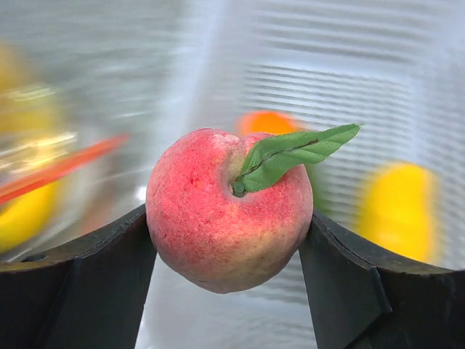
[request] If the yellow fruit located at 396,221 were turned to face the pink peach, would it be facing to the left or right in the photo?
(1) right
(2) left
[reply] (2)
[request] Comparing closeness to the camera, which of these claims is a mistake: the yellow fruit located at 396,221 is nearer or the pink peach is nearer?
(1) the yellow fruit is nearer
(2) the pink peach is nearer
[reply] (1)
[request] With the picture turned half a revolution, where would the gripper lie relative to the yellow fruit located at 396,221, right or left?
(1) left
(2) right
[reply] (2)
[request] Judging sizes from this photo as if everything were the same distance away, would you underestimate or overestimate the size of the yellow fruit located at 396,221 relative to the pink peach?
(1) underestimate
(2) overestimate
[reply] (1)
